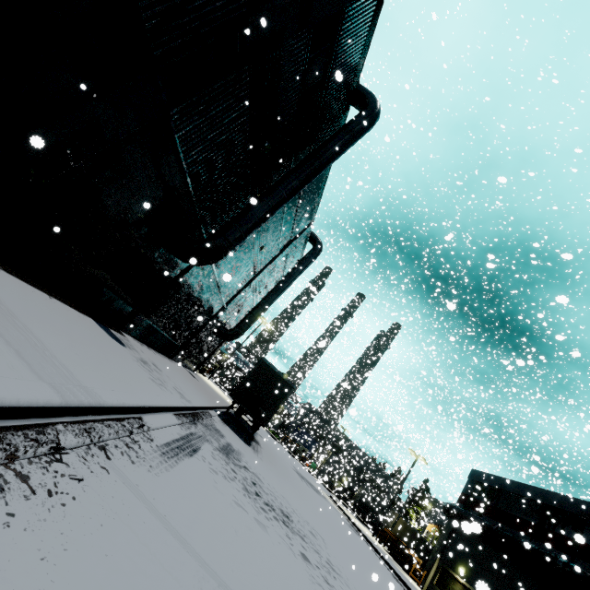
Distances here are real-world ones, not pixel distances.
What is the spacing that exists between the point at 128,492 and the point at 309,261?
23820 millimetres

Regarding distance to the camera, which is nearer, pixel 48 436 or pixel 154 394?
pixel 48 436

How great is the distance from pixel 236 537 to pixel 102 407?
2.99 metres

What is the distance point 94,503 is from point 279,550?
4.65m

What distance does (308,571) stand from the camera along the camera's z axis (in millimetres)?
6230

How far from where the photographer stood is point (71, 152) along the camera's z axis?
6.00 m

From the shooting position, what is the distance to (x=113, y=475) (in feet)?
11.6

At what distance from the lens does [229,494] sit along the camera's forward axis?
20.7ft

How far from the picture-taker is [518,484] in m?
23.5

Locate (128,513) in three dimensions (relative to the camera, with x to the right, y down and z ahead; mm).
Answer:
(-1762, 2318, 3123)

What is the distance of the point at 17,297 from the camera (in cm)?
524

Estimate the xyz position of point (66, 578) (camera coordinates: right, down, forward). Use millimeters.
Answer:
(-1562, 1941, 2020)

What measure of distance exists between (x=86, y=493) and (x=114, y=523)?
40 cm

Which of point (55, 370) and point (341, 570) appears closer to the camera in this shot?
point (55, 370)

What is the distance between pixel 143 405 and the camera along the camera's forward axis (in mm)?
5742

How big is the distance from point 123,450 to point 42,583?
8.22 ft

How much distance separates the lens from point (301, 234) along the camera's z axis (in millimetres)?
24203

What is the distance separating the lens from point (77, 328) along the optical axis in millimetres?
6762

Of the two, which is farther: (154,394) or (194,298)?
(194,298)

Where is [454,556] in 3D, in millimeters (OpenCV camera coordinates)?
(12996, 21359, 24109)

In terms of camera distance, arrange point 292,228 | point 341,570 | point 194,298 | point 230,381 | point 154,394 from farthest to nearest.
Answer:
point 230,381, point 292,228, point 194,298, point 341,570, point 154,394

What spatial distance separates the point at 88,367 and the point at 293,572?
5.28m

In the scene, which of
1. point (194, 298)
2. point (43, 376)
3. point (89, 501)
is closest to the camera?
point (89, 501)
